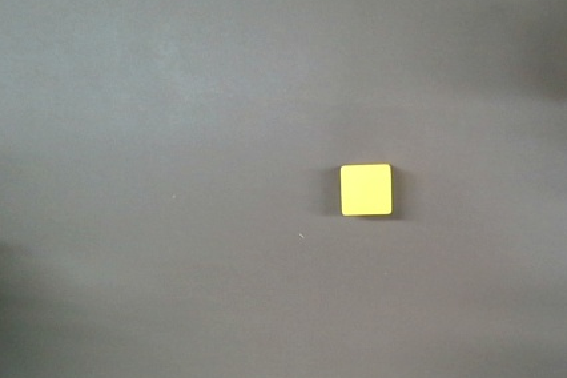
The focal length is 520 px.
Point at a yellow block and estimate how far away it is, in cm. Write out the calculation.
Position in the image: (365, 184)
Edges: (341, 189), (391, 189)
Apparent size = 391 - 341 = 50 px
Physical size ≈ 5.0 cm
Distance from the camera = focal length · physical size / apparent size = 520 · 5.0 / 50 = 52.0 cm
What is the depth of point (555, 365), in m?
0.574
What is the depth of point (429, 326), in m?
0.578
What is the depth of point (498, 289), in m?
0.567
